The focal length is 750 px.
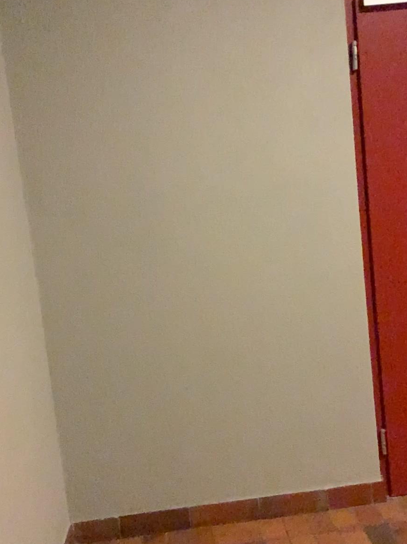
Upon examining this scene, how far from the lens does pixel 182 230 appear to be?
10.1 ft

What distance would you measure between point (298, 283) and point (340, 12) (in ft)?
3.64

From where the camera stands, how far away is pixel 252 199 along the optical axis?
10.1 feet

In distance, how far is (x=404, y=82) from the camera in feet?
10.1

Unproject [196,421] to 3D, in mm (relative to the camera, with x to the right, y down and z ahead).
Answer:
(-29, 633, 3169)

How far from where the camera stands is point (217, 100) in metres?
3.02

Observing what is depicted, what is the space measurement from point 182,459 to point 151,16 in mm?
1828

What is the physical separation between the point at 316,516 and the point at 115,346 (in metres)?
1.11

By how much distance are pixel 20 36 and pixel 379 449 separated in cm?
228

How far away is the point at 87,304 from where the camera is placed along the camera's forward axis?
3.09 metres

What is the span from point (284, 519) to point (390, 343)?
0.88m

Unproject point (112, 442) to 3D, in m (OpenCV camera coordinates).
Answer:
(-0.38, 0.72, 3.16)

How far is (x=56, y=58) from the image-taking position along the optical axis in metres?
2.98

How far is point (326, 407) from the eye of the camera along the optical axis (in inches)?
125

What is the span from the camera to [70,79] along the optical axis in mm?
2991

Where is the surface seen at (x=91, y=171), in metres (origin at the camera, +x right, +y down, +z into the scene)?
(-0.45, -0.41, 3.04)

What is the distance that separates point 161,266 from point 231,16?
1.04 m

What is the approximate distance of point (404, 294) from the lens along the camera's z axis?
318 centimetres
